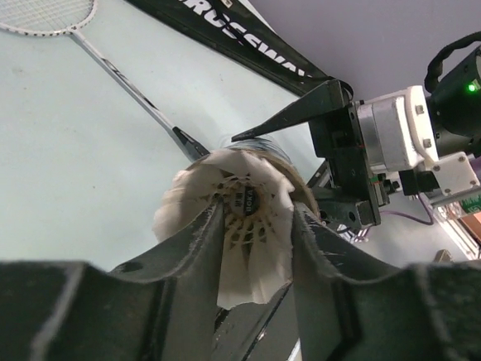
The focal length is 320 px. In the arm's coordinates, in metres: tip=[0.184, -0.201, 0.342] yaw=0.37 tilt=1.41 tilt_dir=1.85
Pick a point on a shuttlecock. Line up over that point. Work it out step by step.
Shuttlecock: pixel (254, 190)
Spot straight below the gripper: (256, 204)
Error right in the image ≈ -0.002 m
Error up in the image ≈ 0.006 m
Image right, in the arm's axes = (cos(yaw), sin(yaw)) = (cos(0.37), sin(0.37)) = (0.932, 0.362)
Image up, in the arm's axes = (-sin(yaw), cos(yaw)) = (-0.362, 0.932)
Move = error right × image right + error up × image up = -0.002 × (0.932, 0.362) + 0.006 × (-0.362, 0.932) = (-0.004, 0.005) m
New position = tip + move = (0.184, -0.201) + (-0.004, 0.005) = (0.180, -0.196) m
Distance to move = √((-0.004)² + 0.005²) = 0.006 m
Already lined up (within 0.02 m)? 0.006 < 0.02, so yes
